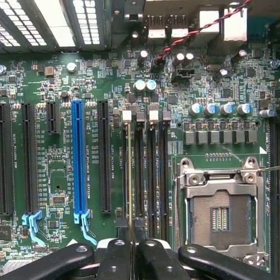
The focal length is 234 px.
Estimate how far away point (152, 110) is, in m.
0.17
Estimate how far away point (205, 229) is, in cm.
19.2
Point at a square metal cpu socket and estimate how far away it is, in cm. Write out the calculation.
Position in the image: (220, 216)
Edge pixels: (185, 208), (264, 207)
Size in the image = √((264 − 185)² + (208 − 207)²) = 79 px
Real size ≈ 6.6 cm
Depth = focal length × real size / size in the image = 234 × 6.6 / 79 = 19.5 cm
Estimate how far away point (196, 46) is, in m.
0.19
